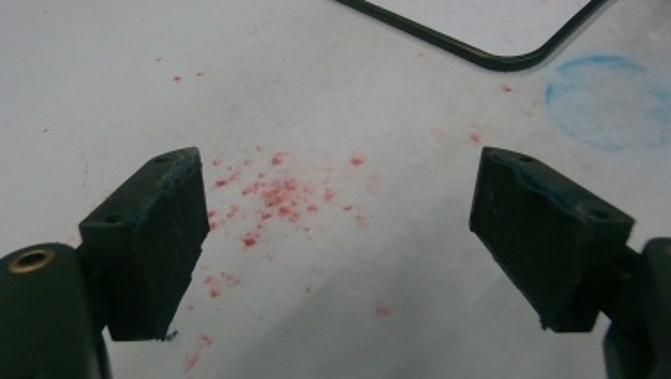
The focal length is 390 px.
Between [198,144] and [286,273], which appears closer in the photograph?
[286,273]

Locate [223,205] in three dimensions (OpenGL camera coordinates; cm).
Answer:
(-4.4, -0.6, -15.1)

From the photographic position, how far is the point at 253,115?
17.5cm

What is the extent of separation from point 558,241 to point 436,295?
4.7 cm

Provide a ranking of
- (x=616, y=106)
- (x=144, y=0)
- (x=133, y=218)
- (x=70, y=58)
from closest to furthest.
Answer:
(x=133, y=218), (x=616, y=106), (x=70, y=58), (x=144, y=0)

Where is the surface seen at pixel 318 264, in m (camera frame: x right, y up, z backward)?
(-0.006, -0.026, -0.132)

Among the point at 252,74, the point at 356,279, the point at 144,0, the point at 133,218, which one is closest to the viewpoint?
the point at 133,218

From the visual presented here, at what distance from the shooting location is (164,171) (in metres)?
0.092

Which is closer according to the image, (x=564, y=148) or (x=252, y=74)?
(x=564, y=148)

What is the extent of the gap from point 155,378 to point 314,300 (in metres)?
0.056

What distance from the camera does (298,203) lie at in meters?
0.146

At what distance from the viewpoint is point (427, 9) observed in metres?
0.192

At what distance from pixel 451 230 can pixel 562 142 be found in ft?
0.179

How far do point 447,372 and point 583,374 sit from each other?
3.5cm

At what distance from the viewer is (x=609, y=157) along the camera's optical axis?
138mm

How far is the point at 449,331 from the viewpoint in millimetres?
114

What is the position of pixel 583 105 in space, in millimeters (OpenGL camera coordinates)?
(94, 32, -151)

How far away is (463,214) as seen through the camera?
0.439 feet

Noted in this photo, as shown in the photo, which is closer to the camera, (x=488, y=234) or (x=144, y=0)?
(x=488, y=234)

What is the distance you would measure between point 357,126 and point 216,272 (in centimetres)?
8.0

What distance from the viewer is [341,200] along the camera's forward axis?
144mm

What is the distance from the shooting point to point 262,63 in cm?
19.4

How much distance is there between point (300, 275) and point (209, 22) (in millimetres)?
167
